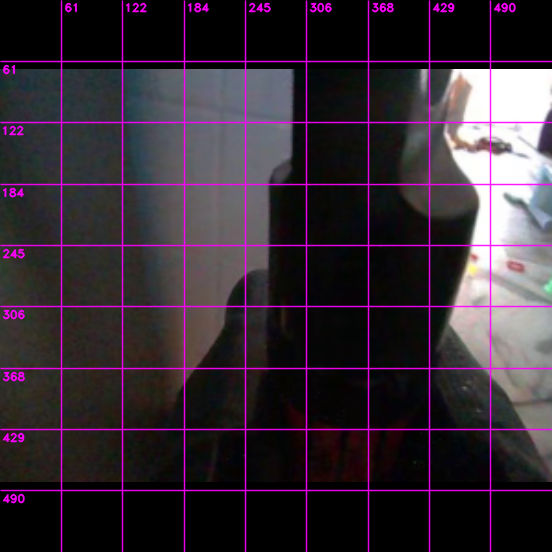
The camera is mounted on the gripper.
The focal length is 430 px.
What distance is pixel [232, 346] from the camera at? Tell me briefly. The camera is separated from pixel [232, 346] by 6.9 cm.
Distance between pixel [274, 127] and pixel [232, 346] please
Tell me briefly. The segment joining pixel [274, 127] and pixel [232, 346] has a length of 53.8 cm.
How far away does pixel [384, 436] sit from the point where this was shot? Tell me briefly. Pixel [384, 436] appears at a camera distance of 6.3 cm.
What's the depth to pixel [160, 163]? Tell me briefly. Measured from the camera, pixel [160, 163] is 64.3 cm away.
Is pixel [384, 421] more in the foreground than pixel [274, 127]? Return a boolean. true
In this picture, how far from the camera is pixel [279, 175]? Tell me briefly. In this image, the depth of pixel [279, 175] is roughly 6.2 cm.
